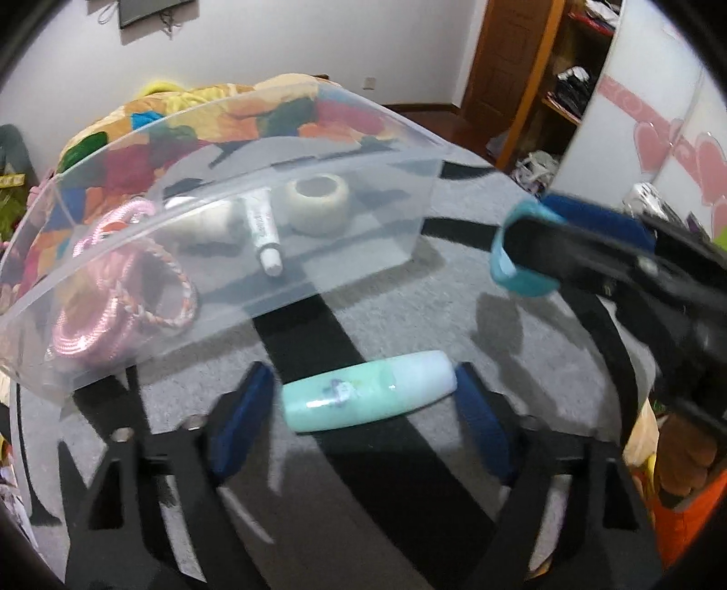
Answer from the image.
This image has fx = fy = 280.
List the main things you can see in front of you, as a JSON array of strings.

["clear plastic bin", "pale green tube with a white cap", "small white tube", "pink cord", "grey and black striped surface", "colourful patterned fabric", "brown door", "shelves", "white panel with pink hearts", "black gripper fingers"]

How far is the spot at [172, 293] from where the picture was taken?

Along the camera's viewing axis, the spot at [172, 293] is 9.2 cm out.

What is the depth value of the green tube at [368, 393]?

The depth at the green tube at [368, 393] is 10.1 cm.

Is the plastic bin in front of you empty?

No, it has things in it.

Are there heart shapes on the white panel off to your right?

Yes, pink ones.

